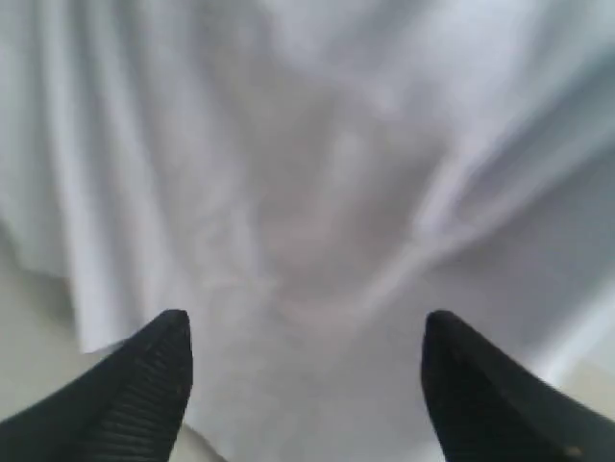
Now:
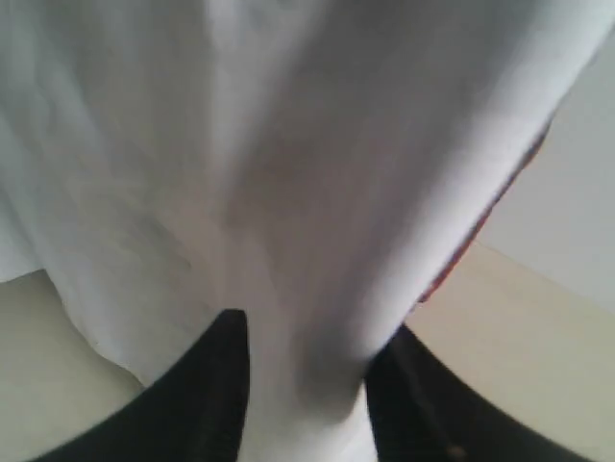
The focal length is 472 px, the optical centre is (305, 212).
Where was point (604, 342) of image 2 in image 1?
out of view
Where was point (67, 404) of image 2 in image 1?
out of view
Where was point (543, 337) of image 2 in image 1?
hidden
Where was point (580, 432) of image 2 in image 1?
out of view
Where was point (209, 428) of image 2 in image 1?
on the gripper
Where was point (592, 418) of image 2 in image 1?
out of view
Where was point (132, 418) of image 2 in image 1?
on the gripper
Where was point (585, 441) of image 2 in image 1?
out of view
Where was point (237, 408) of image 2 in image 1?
on the gripper
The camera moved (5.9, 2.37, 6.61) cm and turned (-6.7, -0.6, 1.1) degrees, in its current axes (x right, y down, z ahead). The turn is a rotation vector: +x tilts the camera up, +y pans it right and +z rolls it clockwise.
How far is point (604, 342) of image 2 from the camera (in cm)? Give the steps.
Same point in image 1: out of view, so can't triangulate
Estimated depth ≈ 42.4 cm
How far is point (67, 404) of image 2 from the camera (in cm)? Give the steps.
Same point in image 1: out of view, so can't triangulate
Estimated depth ≈ 30.9 cm
